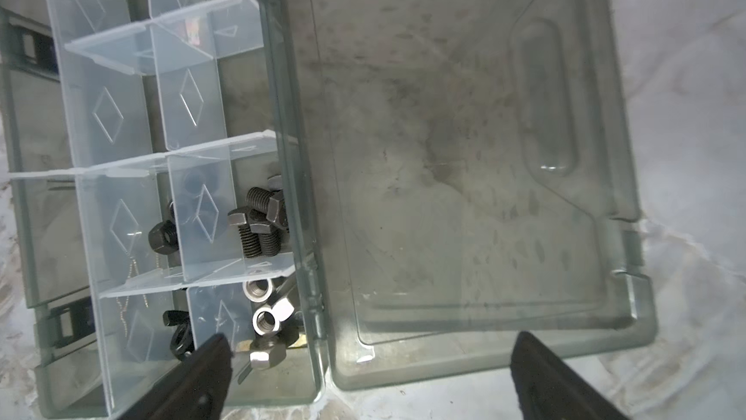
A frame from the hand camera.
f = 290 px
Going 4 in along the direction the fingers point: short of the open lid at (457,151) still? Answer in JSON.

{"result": true}

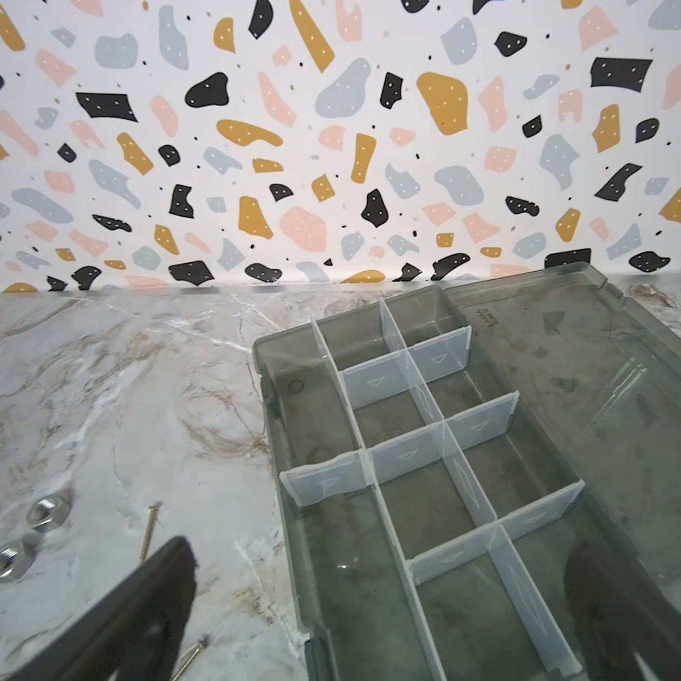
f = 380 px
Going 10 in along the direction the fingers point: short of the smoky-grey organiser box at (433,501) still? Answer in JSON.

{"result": false}

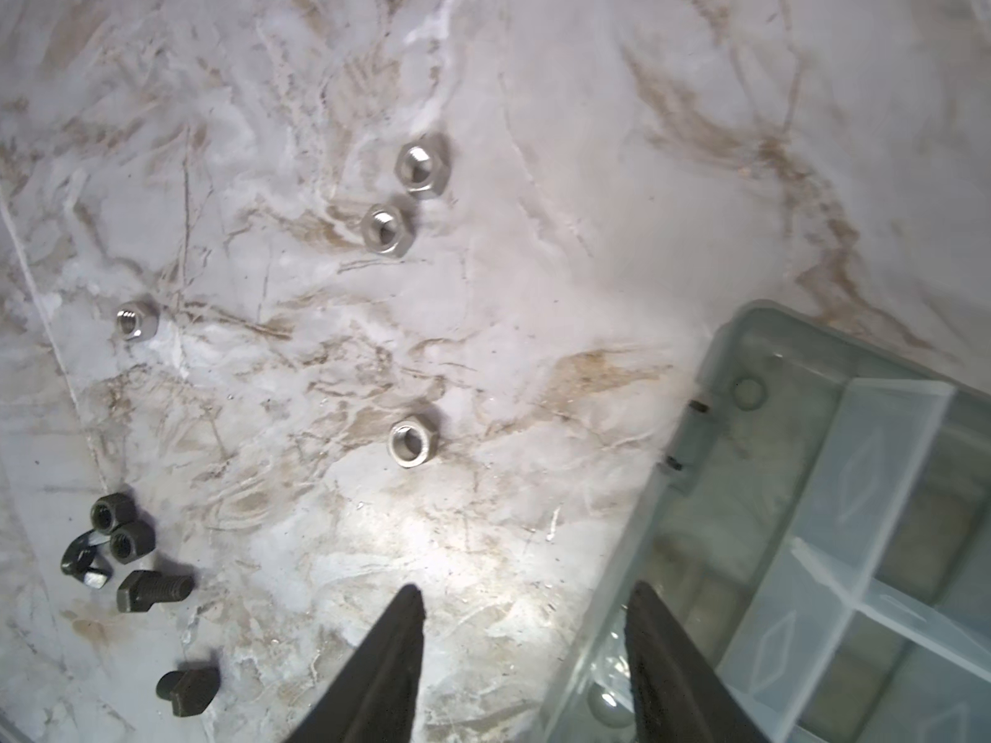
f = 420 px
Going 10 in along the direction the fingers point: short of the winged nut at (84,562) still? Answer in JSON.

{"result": false}

